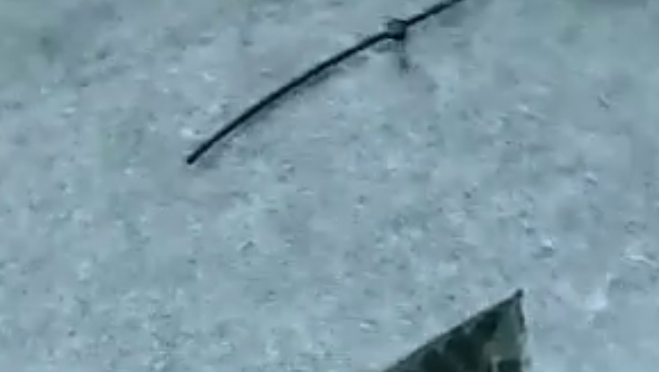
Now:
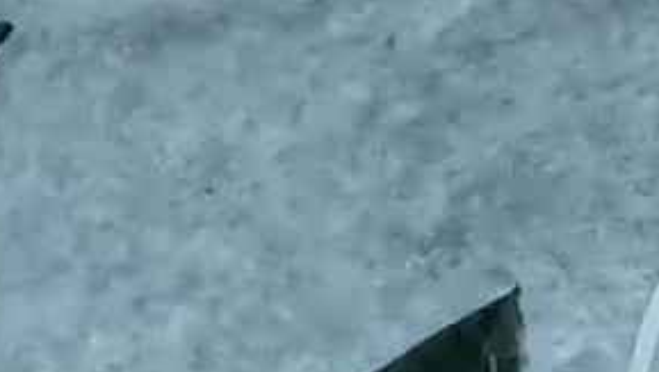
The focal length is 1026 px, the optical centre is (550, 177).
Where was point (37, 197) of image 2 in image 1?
[484, 90]
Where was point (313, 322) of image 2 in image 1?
[651, 211]
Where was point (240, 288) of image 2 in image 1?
[606, 178]
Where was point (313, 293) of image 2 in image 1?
[657, 190]
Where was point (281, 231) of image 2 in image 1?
[646, 142]
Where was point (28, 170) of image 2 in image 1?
[485, 71]
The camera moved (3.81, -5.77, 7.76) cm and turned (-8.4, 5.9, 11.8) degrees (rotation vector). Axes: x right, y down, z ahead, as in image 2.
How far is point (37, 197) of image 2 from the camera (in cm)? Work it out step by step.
Same point in image 1: (484, 90)
Lens distortion: small
With the camera's turn undone = (484, 90) rotated by (8.4, -5.9, -11.8) degrees = (342, -39)
Parallax in x = 342 - 37 = 305 px
Pixels from centre = 342 - 550 = -208 px
Depth = (focal length * move right - pixels from centre * move ahead) / parallax = (1026 * 3.81 - (-208) * 7.76) / 305 = (3909.06 - (-1614.08)) / 305 = 5523.14 / 305 = 18.1 cm
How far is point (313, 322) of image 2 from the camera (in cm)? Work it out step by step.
Same point in image 1: (651, 211)
Lens distortion: small
With the camera's turn undone = (651, 211) rotated by (8.4, -5.9, -11.8) degrees = (535, 51)
Parallax in y = 51 - 322 = -271 px
Pixels from centre = 51 - 177 = -126 px
Depth = (focal length * move down - pixels from centre * move ahead) / parallax = (1026 * (-5.77) - (-126) * 7.76) / (-271) = (-5920.02 - (-977.76)) / (-271) = -4942.26 / (-271) = 18.2 cm
